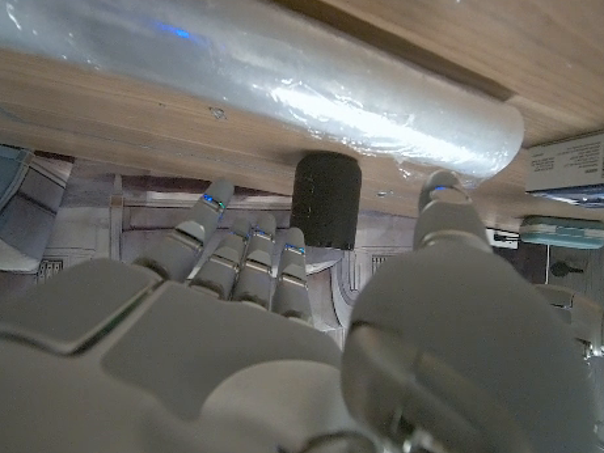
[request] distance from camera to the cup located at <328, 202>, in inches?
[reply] About 14.1 inches.
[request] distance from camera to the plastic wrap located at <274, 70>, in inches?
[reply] About 5.3 inches.
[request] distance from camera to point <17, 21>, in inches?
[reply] About 4.4 inches.
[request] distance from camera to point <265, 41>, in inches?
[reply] About 5.1 inches.
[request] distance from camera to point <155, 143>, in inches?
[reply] About 17.1 inches.
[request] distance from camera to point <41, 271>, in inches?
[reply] About 23.9 inches.
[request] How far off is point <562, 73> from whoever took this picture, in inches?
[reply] About 6.5 inches.
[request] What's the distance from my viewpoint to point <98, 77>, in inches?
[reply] About 9.5 inches.
